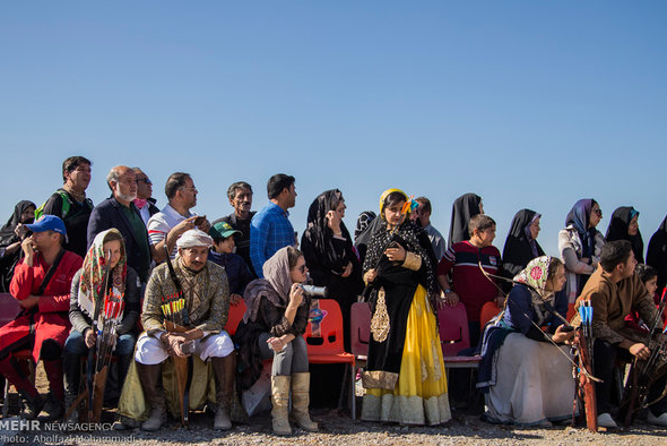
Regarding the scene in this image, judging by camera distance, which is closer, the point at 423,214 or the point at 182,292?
the point at 182,292

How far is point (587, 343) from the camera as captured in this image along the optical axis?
5.32 m

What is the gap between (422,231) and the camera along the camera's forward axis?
19.0 ft

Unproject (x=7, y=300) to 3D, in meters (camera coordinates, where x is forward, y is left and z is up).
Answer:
(5.91, 2.93, -0.70)

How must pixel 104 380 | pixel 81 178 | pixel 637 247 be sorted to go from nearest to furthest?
pixel 104 380 < pixel 81 178 < pixel 637 247

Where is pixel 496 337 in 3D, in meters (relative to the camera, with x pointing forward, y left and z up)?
(5.62, -1.40, -0.99)

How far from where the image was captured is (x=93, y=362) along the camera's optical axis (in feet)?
16.4

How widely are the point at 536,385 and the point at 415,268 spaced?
1380 millimetres

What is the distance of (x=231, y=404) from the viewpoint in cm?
511

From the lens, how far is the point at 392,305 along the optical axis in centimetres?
547

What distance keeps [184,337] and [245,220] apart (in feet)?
6.74

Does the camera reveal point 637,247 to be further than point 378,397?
Yes

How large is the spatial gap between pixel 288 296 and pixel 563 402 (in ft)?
8.17

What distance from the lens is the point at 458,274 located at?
6378 millimetres

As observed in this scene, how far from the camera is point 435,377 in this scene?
532cm

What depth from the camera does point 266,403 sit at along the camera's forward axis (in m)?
5.52

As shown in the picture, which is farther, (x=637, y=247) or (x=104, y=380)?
(x=637, y=247)

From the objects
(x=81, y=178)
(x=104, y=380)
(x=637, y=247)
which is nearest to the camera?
(x=104, y=380)

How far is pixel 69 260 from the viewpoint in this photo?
5522 millimetres

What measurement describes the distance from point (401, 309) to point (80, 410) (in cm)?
263

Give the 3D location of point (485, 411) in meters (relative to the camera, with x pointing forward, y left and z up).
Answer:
(5.65, -1.31, -1.63)

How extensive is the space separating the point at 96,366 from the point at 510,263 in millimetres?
3960

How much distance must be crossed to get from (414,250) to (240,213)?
2080 millimetres
